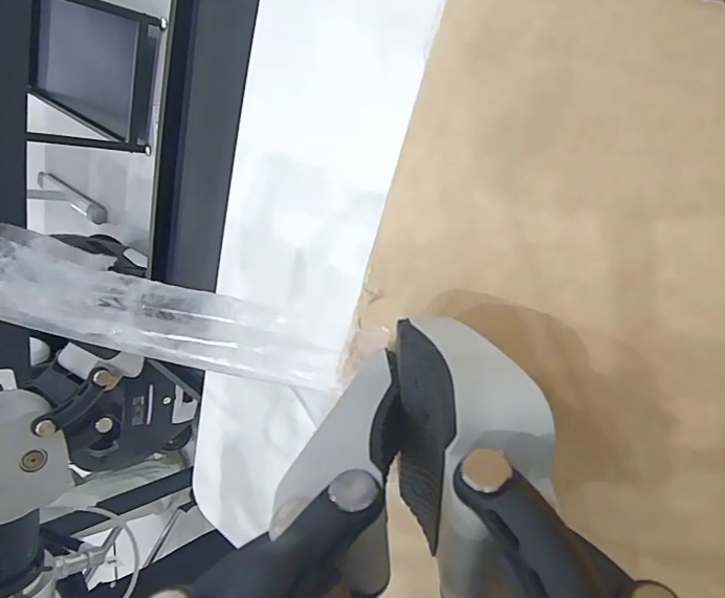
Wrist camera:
Point (17,23) is how far from the camera in inches?
=> 15.5 inches
Point (24,545) is how far from the camera in inches?
=> 10.1 inches
I'd like the distance from the camera to point (191,177). (Unit: inches)
=> 32.0 inches
